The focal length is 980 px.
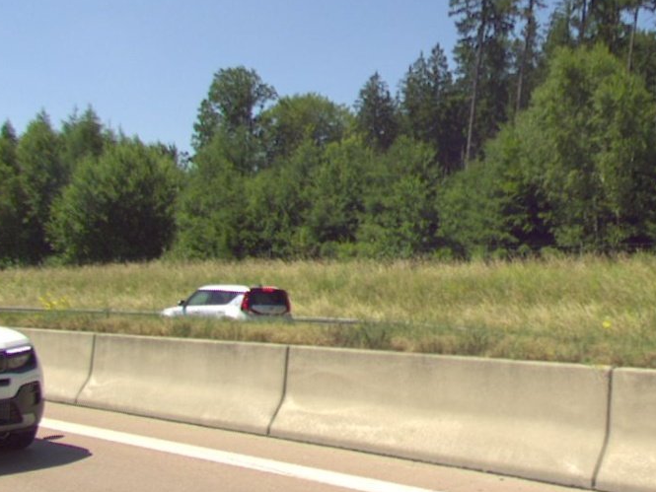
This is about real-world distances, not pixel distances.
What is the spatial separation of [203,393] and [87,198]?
61.0 m

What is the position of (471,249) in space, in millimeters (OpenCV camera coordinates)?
(7130, 204, 48160)

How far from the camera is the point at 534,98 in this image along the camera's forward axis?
1822 inches

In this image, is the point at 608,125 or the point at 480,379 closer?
the point at 480,379

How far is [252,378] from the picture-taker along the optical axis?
9604mm

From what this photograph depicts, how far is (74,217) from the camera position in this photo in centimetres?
6975

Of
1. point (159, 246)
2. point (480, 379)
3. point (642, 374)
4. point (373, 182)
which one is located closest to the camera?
point (642, 374)

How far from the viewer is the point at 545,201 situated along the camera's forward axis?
150 ft

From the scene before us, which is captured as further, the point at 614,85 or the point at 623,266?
the point at 614,85

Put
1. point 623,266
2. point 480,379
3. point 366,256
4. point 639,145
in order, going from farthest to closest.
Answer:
1. point 366,256
2. point 639,145
3. point 623,266
4. point 480,379

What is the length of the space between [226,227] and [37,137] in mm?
23646

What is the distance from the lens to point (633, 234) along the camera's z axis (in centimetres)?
4200

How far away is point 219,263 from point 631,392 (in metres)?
56.7

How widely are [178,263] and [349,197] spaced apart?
12.3 metres

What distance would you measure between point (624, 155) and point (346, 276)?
1384 centimetres

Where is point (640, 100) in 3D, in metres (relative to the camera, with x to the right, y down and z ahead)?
(14.11, -6.41, 43.21)

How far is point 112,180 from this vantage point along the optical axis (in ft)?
230

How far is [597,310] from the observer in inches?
1276

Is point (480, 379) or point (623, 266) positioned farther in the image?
point (623, 266)

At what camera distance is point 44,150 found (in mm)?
80042

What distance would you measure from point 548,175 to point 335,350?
40.1 metres

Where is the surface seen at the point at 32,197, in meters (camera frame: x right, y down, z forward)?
(-22.48, -3.55, 78.49)

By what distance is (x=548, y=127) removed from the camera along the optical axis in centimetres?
4381
